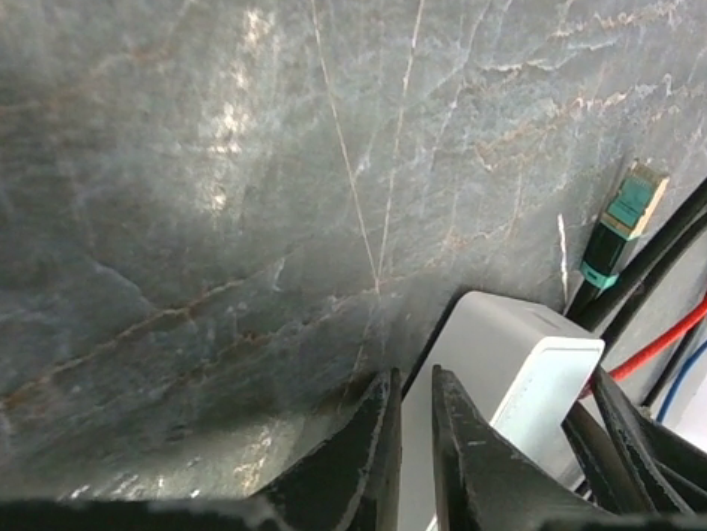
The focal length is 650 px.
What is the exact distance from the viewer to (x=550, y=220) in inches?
6.88

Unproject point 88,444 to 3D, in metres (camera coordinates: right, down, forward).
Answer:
(-0.037, 0.025, 0.094)

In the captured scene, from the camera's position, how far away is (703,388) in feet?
2.835

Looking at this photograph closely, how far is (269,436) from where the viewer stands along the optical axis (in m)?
0.126

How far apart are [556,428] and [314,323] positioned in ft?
0.396

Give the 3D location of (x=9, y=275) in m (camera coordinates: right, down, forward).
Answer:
(-0.037, 0.001, 0.074)

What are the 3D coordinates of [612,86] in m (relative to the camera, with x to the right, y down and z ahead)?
(0.066, -0.046, 0.162)

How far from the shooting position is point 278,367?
118 mm

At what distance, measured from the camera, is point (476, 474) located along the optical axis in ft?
0.268

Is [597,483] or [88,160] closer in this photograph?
[88,160]

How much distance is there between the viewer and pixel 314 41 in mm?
88

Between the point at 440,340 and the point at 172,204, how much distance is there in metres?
0.086

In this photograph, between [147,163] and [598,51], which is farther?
[598,51]

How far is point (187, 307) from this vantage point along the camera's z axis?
0.311 ft

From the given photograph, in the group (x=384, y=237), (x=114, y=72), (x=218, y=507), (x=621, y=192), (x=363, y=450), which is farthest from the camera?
(x=621, y=192)

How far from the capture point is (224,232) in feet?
0.307

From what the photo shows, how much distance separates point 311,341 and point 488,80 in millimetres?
59

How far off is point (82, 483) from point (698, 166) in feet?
0.851

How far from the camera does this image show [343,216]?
0.110 m

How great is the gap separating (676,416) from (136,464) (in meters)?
0.873

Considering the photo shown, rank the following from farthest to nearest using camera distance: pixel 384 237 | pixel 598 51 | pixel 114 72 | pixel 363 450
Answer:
pixel 598 51
pixel 384 237
pixel 363 450
pixel 114 72

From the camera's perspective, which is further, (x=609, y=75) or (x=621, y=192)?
(x=621, y=192)

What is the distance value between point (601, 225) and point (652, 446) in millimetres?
89
